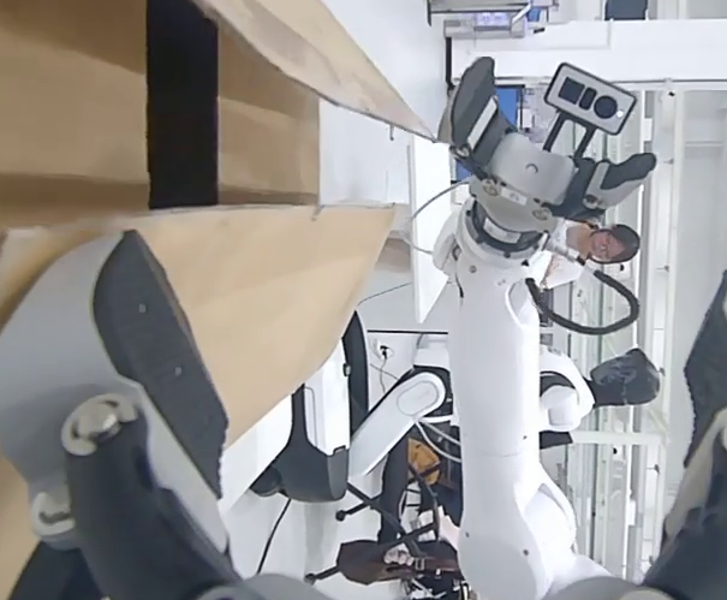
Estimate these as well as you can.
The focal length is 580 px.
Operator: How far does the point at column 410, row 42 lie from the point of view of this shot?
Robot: 4.89 metres
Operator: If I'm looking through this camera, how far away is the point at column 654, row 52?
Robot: 5.10 metres
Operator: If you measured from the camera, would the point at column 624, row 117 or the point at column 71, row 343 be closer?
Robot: the point at column 71, row 343
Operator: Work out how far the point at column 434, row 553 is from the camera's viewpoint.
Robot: 2.68 metres
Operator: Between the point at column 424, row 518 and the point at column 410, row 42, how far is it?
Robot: 3.89 metres
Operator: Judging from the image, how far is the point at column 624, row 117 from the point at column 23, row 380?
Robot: 0.43 metres
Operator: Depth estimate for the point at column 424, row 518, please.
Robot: 2.97 metres
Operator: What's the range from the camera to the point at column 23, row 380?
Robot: 0.09 metres
